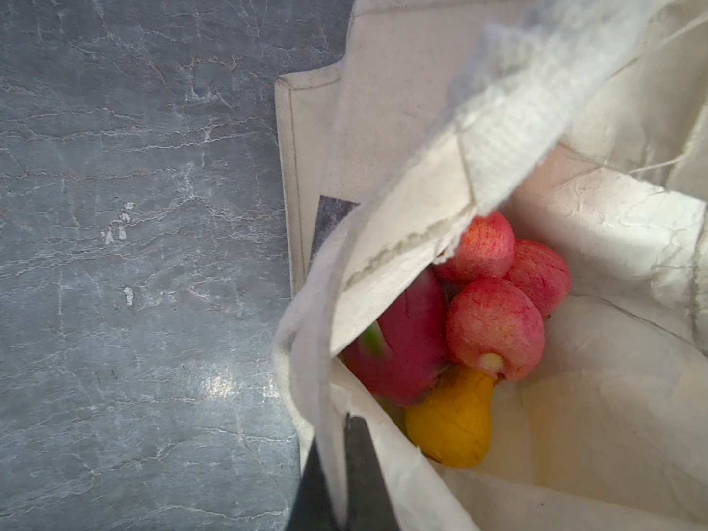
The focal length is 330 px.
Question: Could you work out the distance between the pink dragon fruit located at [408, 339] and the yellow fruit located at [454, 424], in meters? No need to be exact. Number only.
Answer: 0.07

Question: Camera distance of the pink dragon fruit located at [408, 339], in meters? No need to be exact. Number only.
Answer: 0.22

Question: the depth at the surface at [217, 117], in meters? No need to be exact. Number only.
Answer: 0.26

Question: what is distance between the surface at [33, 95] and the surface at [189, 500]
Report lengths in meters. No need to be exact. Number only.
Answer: 0.33

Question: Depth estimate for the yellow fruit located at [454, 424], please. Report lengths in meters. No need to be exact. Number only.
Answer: 0.24

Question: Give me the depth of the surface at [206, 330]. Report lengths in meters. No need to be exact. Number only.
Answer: 0.28

